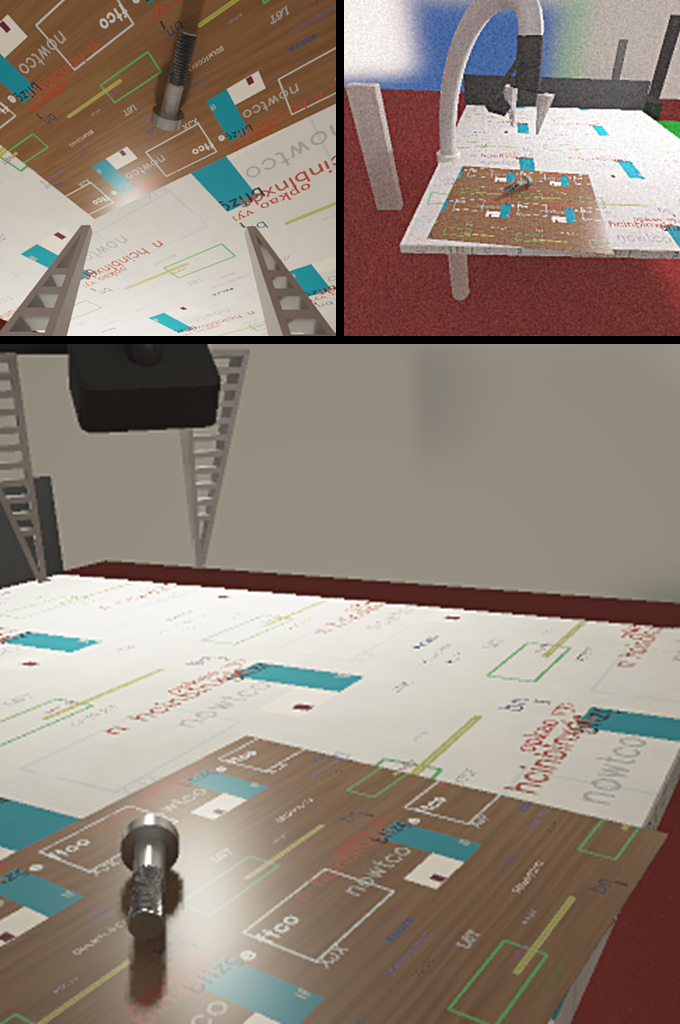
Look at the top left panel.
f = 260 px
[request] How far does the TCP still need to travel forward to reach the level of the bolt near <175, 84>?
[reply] 18.0cm
